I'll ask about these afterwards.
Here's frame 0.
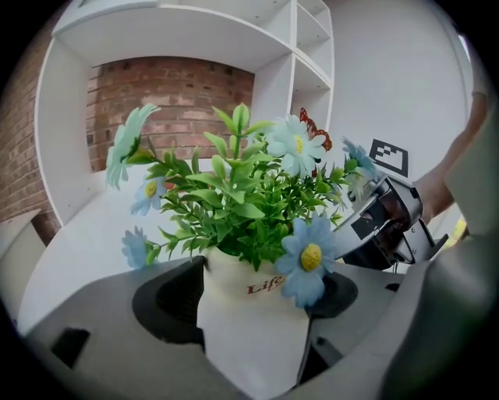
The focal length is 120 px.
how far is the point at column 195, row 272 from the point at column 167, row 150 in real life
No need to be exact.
55 cm

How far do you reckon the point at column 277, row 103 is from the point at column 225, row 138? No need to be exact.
30 cm

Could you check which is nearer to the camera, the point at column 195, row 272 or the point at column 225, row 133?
The point at column 195, row 272

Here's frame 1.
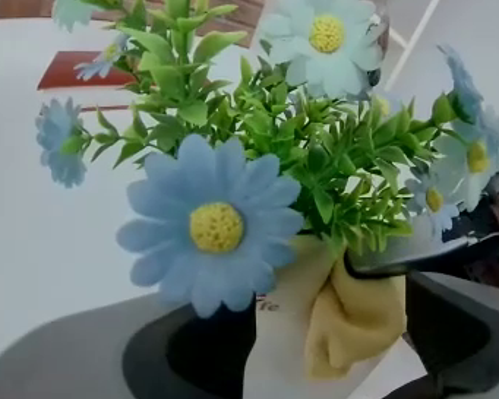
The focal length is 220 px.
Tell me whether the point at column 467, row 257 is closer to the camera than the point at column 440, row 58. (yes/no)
Yes

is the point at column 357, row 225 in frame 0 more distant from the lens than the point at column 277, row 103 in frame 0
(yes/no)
No

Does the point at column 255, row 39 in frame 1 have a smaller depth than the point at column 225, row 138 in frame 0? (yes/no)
Yes

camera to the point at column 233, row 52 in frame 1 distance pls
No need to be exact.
48 cm

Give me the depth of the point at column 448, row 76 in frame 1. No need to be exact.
47 cm

